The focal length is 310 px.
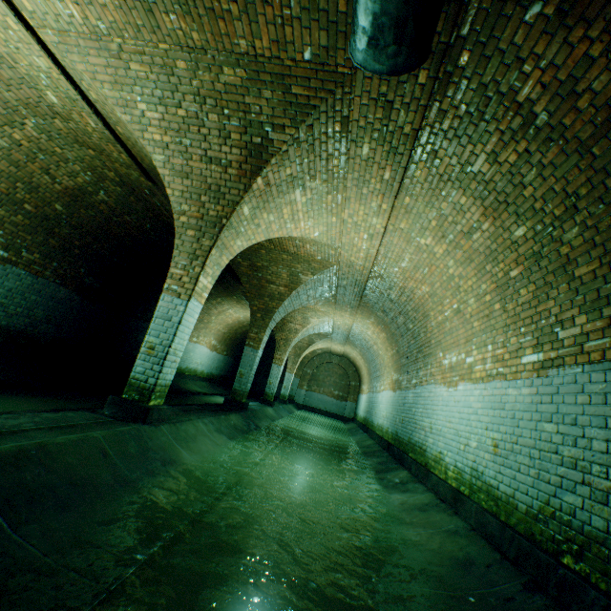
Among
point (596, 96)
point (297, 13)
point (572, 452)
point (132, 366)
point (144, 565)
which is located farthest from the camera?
point (132, 366)

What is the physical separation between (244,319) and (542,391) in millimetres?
16928

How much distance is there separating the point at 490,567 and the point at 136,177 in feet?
27.0

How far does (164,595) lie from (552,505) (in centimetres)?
325

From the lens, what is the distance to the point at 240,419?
7812 mm

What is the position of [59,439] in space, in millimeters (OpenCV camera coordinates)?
(-2219, 1211, 2758)

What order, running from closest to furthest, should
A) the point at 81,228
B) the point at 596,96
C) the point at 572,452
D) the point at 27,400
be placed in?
the point at 596,96 < the point at 572,452 < the point at 27,400 < the point at 81,228

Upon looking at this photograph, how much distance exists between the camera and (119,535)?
222 cm

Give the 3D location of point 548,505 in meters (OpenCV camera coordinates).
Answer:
(2.24, 1.85, 2.82)

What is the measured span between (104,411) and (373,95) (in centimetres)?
523

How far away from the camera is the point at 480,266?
460cm

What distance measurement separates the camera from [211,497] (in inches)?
131

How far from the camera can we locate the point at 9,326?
23.0 feet

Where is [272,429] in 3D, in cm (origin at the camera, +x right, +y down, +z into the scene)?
(-100, 376, 930)

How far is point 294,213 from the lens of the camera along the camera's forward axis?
5.67 metres

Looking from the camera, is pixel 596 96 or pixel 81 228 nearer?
pixel 596 96

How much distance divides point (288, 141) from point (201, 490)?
175 inches

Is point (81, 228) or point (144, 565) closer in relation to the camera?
point (144, 565)

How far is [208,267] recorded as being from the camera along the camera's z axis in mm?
4906

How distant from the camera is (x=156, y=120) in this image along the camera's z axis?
4398mm

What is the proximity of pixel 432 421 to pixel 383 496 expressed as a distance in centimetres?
191

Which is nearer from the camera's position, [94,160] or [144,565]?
[144,565]

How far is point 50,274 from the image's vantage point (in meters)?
7.61
